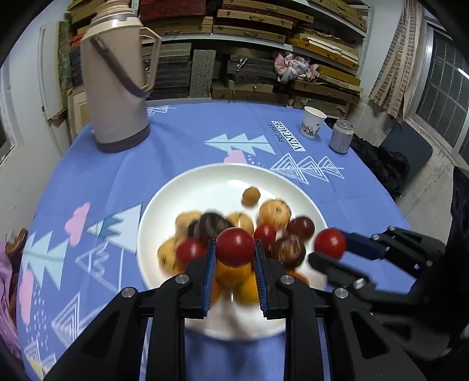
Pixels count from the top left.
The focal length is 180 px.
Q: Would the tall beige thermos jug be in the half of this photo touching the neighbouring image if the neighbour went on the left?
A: yes
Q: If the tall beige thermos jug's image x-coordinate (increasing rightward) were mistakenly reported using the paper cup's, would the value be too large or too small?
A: too large
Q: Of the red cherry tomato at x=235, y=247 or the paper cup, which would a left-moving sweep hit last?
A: the red cherry tomato
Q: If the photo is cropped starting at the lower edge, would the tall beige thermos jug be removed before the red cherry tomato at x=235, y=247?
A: no
